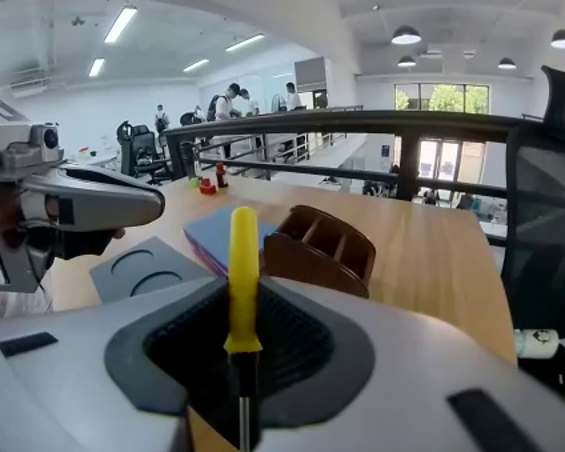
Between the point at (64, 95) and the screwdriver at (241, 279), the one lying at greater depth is the point at (64, 95).
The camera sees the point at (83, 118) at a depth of 3.29 m.
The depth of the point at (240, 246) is 0.12 m.
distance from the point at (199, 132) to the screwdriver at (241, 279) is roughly 1.26 m
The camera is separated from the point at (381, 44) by 4.34 m.
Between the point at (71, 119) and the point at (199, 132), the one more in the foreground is the point at (199, 132).
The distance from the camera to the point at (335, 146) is 4.67 m.
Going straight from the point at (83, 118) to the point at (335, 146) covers 6.94 m.
